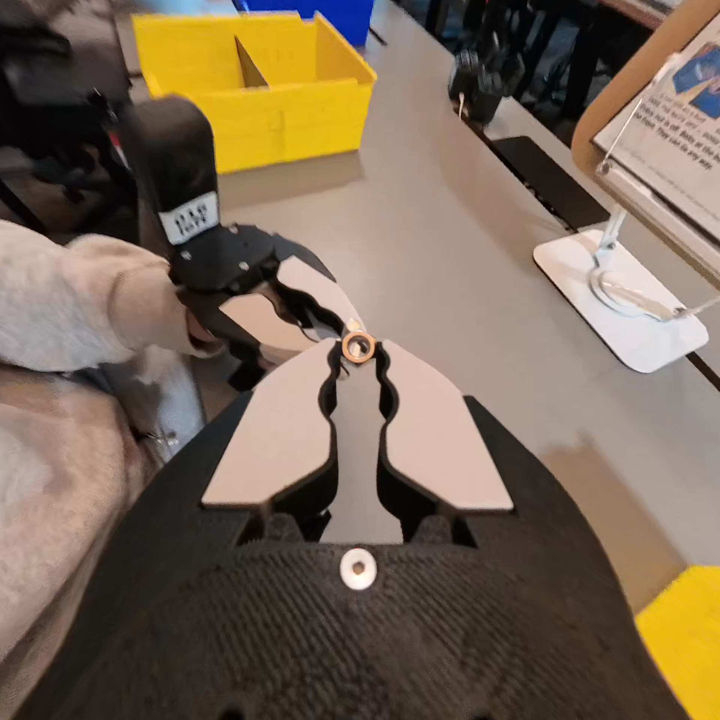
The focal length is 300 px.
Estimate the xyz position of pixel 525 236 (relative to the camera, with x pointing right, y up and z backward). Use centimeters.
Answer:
(25.8, 19.2, -47.1)

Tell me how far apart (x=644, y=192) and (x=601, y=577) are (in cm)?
39.9

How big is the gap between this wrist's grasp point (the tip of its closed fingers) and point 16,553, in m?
0.25

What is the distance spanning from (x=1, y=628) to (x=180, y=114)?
29.6 centimetres

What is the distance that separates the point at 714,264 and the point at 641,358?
15.0cm

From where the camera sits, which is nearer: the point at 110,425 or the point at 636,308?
the point at 110,425

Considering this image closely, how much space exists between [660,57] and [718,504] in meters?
0.45

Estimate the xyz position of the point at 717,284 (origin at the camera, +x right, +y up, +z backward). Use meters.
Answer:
(0.334, 0.071, -0.283)

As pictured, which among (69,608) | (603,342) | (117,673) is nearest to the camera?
(117,673)

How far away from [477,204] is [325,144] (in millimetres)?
263

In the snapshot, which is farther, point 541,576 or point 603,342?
point 603,342

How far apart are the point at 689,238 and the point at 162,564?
0.43 meters

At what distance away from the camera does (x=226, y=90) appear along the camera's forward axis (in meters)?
0.52

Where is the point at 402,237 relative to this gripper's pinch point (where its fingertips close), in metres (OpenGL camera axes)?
(0.063, 0.171, -0.293)

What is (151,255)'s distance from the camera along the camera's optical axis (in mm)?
289

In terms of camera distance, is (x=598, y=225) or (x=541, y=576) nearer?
(x=541, y=576)

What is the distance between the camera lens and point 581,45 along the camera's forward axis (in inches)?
58.59

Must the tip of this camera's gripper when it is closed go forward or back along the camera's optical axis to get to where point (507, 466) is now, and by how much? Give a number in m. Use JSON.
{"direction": "back", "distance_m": 0.072}

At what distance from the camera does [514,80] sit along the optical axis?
0.56 m

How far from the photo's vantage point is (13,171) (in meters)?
1.34

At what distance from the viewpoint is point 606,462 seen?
0.32 m

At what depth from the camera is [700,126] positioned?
0.27 metres

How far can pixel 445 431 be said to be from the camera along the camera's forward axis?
0.08 metres

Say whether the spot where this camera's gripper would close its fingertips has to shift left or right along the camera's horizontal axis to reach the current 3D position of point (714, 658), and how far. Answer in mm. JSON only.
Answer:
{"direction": "right", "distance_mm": 222}

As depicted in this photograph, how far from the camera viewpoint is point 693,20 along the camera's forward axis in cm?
27.2

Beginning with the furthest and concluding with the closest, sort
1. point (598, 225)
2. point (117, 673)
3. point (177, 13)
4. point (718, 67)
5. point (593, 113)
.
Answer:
point (177, 13) → point (598, 225) → point (593, 113) → point (718, 67) → point (117, 673)

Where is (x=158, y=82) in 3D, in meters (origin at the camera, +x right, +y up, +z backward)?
(-0.316, 0.435, -0.473)
